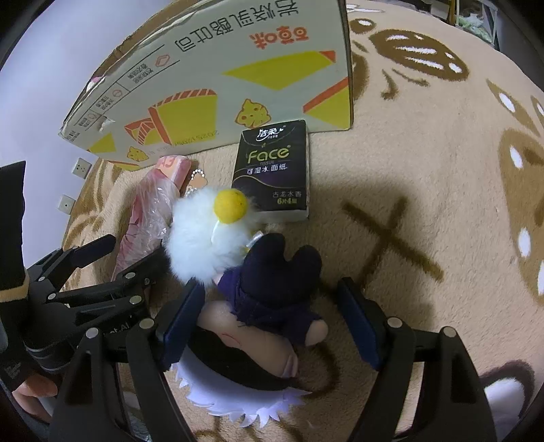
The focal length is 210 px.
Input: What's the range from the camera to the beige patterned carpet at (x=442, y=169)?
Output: Roughly 10.1 centimetres.
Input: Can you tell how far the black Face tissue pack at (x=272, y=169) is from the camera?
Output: Roughly 11.6 centimetres.
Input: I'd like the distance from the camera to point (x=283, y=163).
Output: Roughly 11.5 centimetres.
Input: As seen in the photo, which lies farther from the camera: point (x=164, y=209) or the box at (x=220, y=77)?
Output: Point (x=164, y=209).
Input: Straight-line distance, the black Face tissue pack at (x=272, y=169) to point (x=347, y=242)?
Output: Roughly 6.0 centimetres.
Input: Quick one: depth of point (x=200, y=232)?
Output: Roughly 9.8 centimetres.
